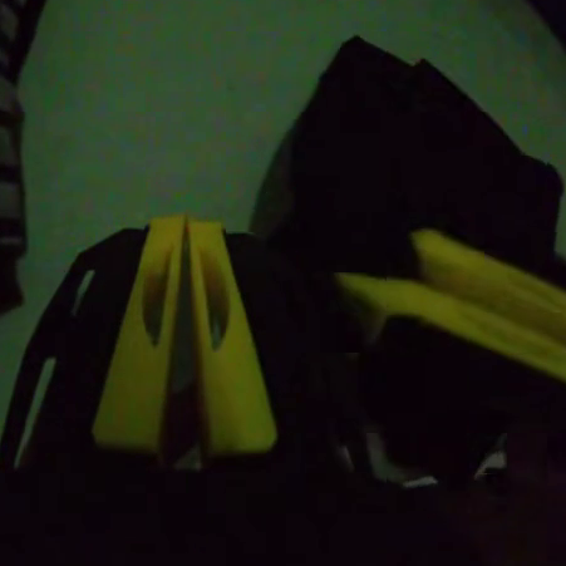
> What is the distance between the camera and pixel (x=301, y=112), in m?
~0.342 meters.
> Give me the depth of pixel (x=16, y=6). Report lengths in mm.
~180 millimeters.
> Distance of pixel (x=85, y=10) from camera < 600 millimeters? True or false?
True.
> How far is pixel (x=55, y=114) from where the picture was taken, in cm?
~24.4 centimeters.
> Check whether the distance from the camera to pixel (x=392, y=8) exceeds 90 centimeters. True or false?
False.
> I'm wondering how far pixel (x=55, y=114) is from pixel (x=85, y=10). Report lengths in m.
~0.158 meters.
